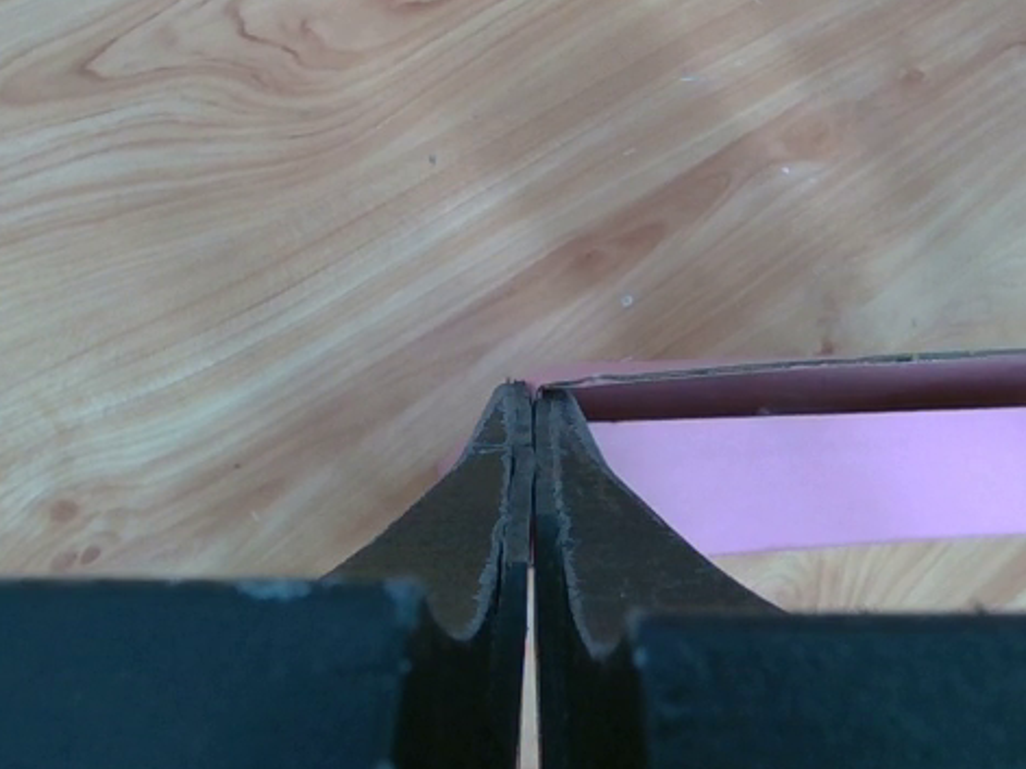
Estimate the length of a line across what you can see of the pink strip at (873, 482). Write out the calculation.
Actual size ≈ 2.2 cm
Edge pixels: (871, 414), (875, 541)
Size in the image = √((875 − 871)² + (541 − 414)²) = 127 px
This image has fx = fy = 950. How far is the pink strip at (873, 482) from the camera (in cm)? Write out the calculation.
Distance from the camera = focal length × actual size ÷ size in the image = 950 × 2.2 ÷ 127 = 16.5 cm
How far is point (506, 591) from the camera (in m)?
0.077
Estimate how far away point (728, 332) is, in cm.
26.2
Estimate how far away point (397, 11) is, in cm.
26.5
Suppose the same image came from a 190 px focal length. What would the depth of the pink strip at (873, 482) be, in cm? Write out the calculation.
Distance from the camera = focal length × actual size ÷ size in the image = 190 × 2.2 ÷ 127 = 3.3 cm
